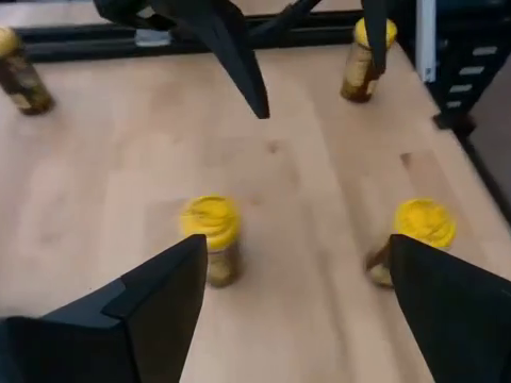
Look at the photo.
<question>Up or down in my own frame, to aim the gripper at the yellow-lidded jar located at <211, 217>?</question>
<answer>Down.</answer>
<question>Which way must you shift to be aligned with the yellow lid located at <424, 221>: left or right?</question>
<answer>Right.</answer>
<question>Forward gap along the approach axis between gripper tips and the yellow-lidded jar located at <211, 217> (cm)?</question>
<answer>16 cm.</answer>
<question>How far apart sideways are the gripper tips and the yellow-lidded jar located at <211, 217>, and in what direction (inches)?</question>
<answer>Left by 2 in.</answer>
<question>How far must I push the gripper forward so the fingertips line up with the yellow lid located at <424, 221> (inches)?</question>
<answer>6 in.</answer>
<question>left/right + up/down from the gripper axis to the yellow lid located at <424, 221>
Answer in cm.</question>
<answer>Right by 12 cm; down by 6 cm.</answer>
